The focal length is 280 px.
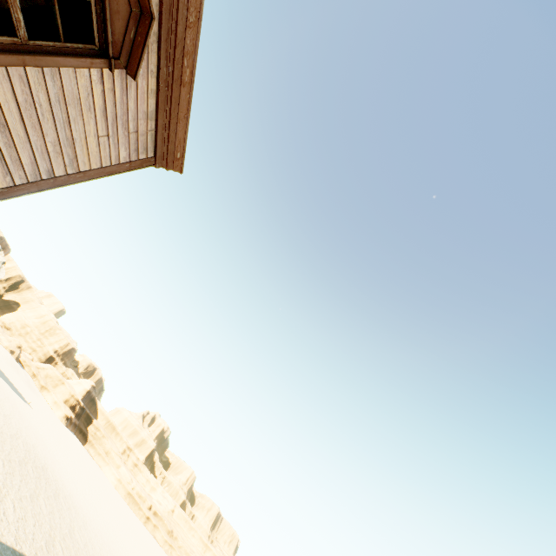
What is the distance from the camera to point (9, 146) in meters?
3.35

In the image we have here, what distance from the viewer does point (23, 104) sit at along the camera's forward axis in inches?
125

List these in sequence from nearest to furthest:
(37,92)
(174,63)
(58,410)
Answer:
(37,92)
(174,63)
(58,410)

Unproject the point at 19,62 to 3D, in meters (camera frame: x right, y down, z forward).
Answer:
(-2.68, -2.23, 2.88)

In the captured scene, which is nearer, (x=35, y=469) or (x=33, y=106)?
(x=33, y=106)

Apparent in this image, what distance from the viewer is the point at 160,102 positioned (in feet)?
14.1

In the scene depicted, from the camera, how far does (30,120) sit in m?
3.32

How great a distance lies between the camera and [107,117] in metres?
3.95

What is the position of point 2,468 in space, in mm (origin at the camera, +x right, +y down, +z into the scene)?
(-13821, 9555, 13930)

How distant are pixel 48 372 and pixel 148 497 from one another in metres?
44.2

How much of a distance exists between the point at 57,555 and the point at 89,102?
62.3 feet

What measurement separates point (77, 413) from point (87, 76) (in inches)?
3532

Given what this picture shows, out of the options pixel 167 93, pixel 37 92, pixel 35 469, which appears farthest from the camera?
pixel 35 469

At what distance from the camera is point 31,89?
3.13 m

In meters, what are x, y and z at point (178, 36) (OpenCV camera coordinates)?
(-1.35, -3.27, 3.77)

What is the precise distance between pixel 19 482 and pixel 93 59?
69.0 ft

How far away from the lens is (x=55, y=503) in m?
17.7

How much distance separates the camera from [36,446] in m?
24.5

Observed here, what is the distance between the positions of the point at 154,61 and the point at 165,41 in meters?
0.30

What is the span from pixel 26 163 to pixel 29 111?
0.68 m

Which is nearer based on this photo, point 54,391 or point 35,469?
point 35,469

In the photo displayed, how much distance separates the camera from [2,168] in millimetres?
3445

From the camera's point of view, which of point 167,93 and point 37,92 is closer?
point 37,92
